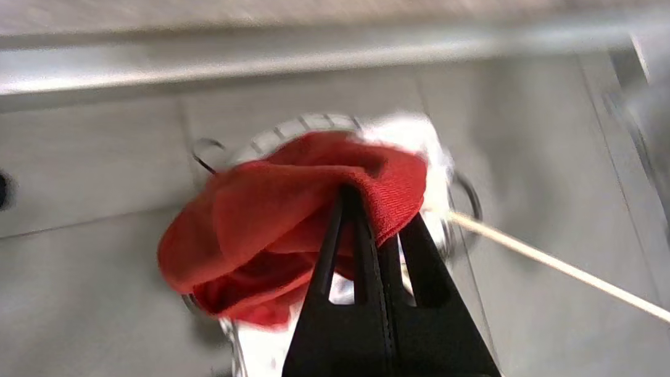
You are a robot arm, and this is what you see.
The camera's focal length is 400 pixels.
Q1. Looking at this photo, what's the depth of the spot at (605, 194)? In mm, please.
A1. The depth is 1222 mm.

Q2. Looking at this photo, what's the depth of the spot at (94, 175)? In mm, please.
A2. The depth is 830 mm.

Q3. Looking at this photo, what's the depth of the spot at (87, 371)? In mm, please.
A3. The depth is 748 mm.

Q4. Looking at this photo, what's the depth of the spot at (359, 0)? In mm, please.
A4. The depth is 753 mm.

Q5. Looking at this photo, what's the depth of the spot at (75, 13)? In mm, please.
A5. The depth is 599 mm.

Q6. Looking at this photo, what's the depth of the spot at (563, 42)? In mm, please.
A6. The depth is 1207 mm.

